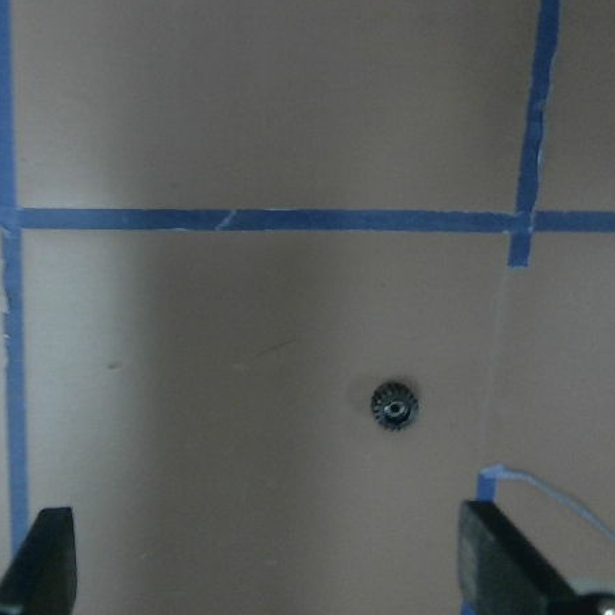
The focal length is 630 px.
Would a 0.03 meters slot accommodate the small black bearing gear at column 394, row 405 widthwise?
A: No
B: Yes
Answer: B: Yes
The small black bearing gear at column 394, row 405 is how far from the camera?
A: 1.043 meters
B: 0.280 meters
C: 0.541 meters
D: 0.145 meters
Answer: B: 0.280 meters
